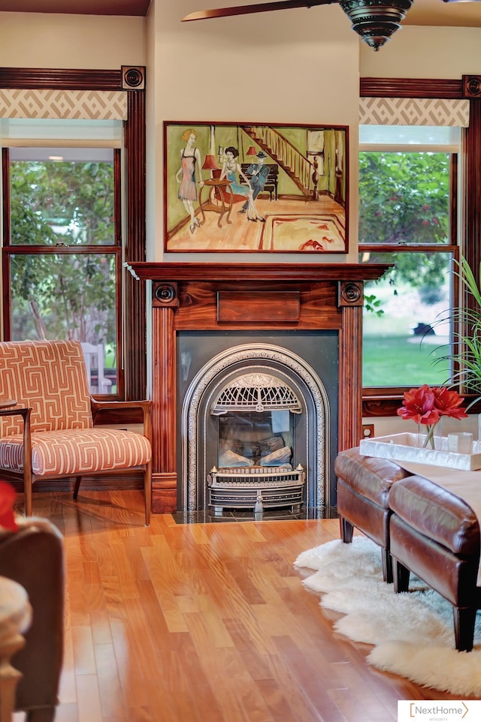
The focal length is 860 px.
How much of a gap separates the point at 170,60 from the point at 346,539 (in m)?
2.89

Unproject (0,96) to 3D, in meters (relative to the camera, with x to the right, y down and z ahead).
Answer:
(-1.49, -1.65, 5.38)

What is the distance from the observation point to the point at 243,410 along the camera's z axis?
16.7ft

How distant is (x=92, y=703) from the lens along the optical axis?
8.40 ft

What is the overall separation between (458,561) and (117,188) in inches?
144

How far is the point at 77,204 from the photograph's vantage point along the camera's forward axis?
18.4ft

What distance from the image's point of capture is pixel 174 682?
107 inches

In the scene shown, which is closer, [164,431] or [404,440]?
[404,440]

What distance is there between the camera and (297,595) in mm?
3535

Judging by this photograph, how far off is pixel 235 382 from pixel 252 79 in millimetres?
1792

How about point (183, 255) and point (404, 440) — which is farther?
point (183, 255)

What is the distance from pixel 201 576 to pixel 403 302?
289 cm

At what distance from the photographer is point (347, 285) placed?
5.16 meters

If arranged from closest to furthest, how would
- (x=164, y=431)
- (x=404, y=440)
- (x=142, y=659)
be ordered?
(x=142, y=659), (x=404, y=440), (x=164, y=431)

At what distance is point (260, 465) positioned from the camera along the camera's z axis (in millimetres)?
5184

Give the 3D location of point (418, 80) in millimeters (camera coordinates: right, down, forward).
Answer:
(1194, -1877, 5777)

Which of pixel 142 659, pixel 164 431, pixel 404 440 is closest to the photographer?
pixel 142 659

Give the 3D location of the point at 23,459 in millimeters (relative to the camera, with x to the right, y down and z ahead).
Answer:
(-1108, 505, 4414)

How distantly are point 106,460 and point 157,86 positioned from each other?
7.15ft

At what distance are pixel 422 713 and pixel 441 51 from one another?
4.62 metres

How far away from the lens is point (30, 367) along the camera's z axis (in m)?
5.04

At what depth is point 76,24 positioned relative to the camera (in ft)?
17.9

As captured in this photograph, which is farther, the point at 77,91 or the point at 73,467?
the point at 77,91
